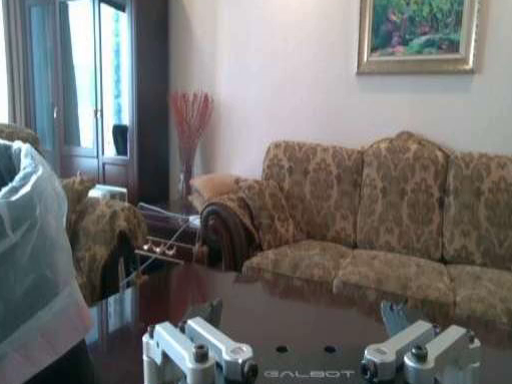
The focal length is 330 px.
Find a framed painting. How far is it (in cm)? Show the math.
Position in the image: (420, 0)
Edges: (361, 14), (478, 14)
Size in the image = 478 − 361 = 117 px
Physical size ≈ 78.1 cm
Depth = focal length × physical size ÷ size in the image = 330 × 78.1 ÷ 117 = 220.3 cm
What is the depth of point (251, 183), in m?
2.073
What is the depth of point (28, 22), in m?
3.326
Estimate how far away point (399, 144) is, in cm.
223.0
